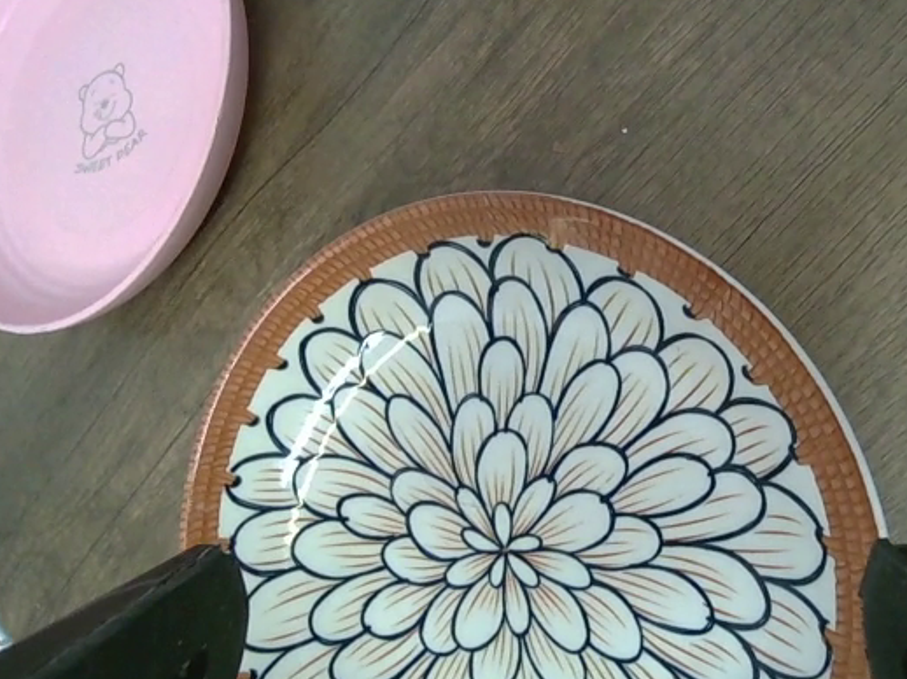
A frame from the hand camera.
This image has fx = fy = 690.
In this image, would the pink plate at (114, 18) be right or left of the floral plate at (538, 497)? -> left
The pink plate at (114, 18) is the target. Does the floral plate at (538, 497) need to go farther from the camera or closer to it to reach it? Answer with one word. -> farther
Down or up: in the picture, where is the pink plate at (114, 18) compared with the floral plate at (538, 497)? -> up
